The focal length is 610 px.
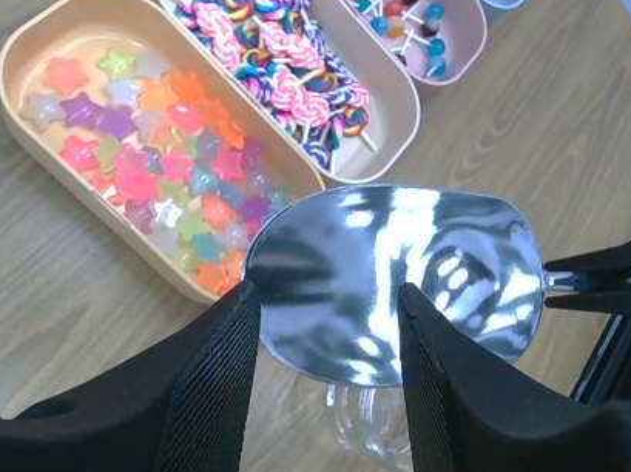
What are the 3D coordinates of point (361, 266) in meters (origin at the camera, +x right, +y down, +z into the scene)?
(0.013, 0.008, 0.169)

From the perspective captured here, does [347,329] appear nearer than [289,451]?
Yes

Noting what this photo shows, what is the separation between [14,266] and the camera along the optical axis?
327mm

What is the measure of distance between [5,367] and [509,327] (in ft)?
0.841

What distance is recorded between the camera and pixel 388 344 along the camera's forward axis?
0.552 feet

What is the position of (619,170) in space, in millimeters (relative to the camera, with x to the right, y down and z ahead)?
(286, -61, 549)

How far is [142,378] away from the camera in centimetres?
8.8

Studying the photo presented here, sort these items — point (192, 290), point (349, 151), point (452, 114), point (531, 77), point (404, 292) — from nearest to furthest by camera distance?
point (404, 292), point (192, 290), point (349, 151), point (452, 114), point (531, 77)

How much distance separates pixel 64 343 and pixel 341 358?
218 mm

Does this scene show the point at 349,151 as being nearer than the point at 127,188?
No

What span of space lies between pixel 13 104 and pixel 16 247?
7.7cm

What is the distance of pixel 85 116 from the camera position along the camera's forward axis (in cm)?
34.5

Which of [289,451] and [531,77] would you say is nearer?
[289,451]

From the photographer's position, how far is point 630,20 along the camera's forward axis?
598 millimetres

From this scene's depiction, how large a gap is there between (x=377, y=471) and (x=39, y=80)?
31.3cm

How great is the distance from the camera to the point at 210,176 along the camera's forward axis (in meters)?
0.368

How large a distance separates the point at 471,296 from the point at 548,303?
66mm

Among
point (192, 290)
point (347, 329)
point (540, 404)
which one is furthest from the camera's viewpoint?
point (192, 290)

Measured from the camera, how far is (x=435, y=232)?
0.182 metres

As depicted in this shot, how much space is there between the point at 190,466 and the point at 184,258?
0.899 feet

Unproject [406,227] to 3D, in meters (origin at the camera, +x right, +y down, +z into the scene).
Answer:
(0.027, -0.003, 0.177)

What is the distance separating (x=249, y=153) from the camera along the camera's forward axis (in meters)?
0.376

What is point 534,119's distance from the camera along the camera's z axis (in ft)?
1.681
